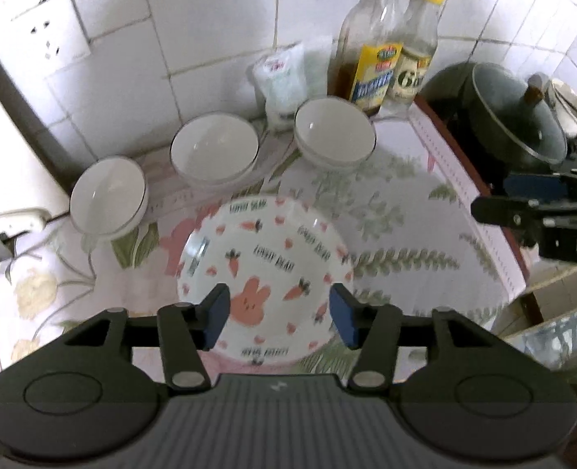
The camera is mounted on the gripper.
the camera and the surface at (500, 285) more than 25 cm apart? Yes.
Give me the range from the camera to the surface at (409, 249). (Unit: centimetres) 41.0 cm.
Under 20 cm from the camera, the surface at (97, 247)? No.
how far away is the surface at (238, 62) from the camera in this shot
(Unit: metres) 0.367 m.
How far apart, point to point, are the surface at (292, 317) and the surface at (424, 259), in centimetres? 20.6 cm.
